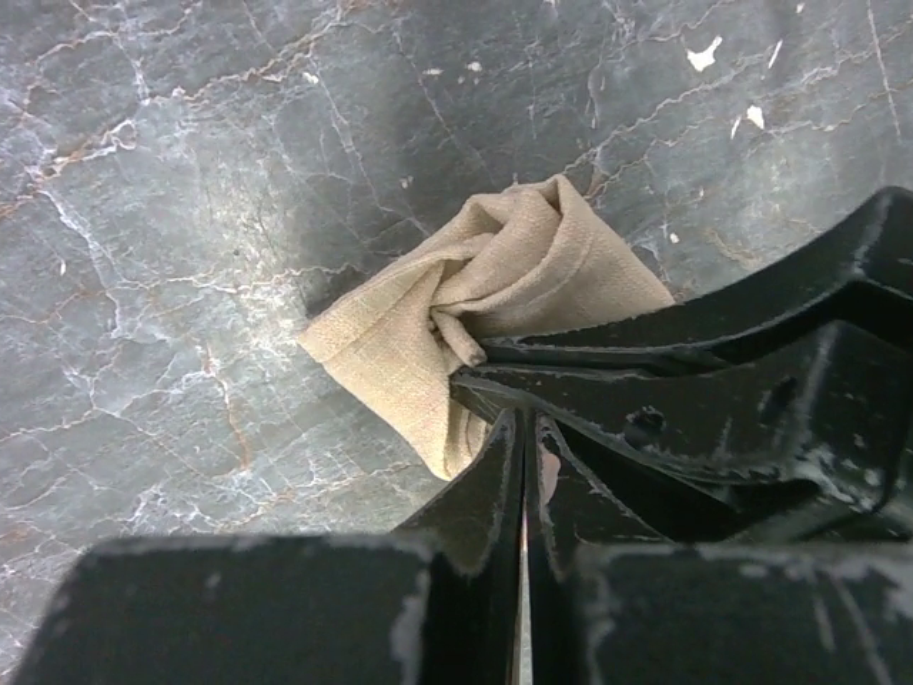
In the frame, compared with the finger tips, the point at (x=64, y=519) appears lower.
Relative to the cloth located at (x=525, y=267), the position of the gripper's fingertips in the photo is lower.
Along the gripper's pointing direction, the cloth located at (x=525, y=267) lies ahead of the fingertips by 3.5 cm.
